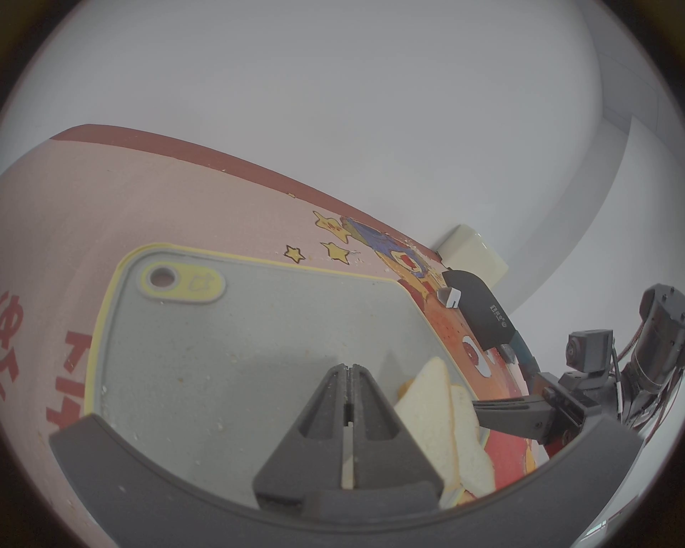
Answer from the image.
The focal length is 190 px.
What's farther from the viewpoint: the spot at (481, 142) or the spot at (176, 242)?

I'd go with the spot at (481, 142).

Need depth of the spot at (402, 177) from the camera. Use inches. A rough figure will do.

I'd say 16 inches.

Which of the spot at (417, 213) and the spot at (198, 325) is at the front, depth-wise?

The spot at (198, 325) sits closer.

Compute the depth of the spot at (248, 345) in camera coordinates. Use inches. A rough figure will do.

Around 3 inches.

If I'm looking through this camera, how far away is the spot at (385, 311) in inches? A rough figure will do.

Roughly 7 inches.

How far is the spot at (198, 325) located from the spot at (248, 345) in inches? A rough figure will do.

It's about 1 inch.

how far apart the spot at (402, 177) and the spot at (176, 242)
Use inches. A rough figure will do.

18 inches

